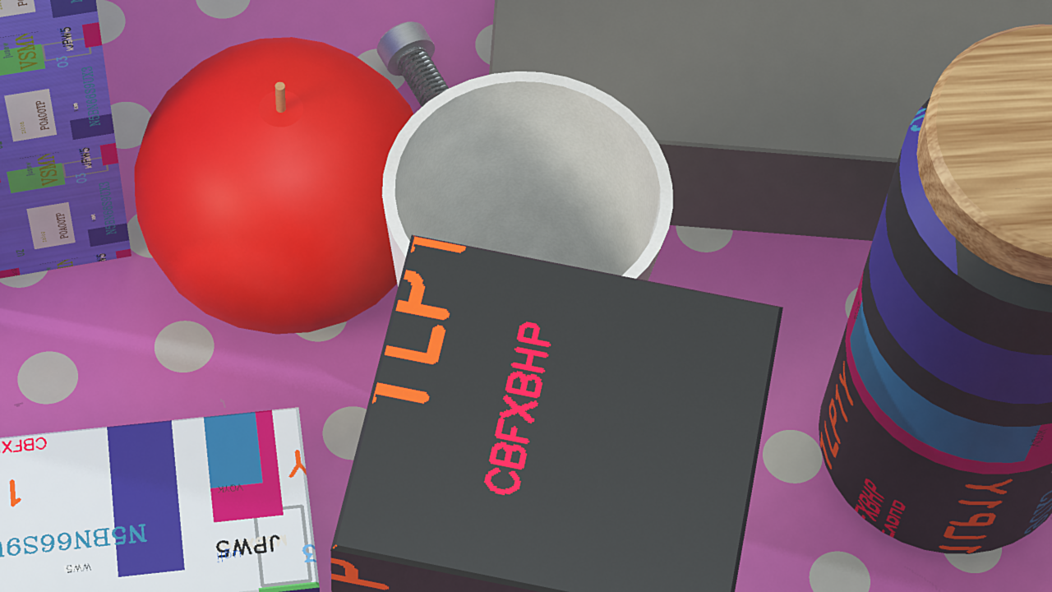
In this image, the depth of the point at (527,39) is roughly 75.1 cm.
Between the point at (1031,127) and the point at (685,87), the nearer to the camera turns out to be the point at (1031,127).
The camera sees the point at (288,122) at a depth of 69.5 cm.
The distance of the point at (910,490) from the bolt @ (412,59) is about 19.8 cm.
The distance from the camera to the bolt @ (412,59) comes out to 78.4 cm.
